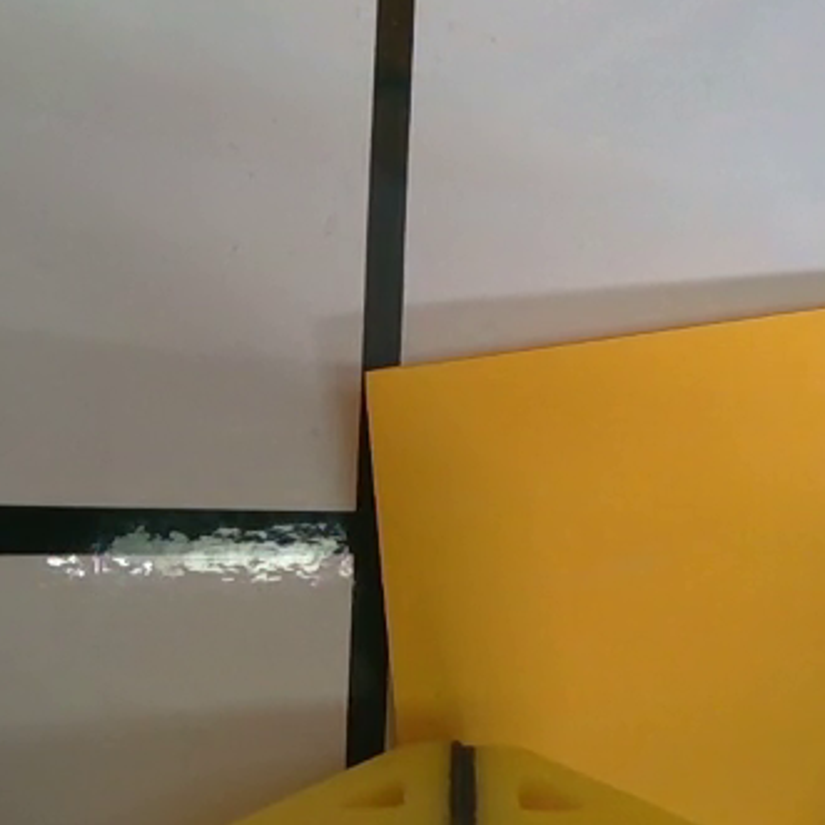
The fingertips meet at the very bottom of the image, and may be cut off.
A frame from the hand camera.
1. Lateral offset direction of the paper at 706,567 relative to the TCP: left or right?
Right
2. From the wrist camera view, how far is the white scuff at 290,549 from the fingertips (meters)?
~0.03 meters
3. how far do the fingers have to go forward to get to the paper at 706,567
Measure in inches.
~1 inch
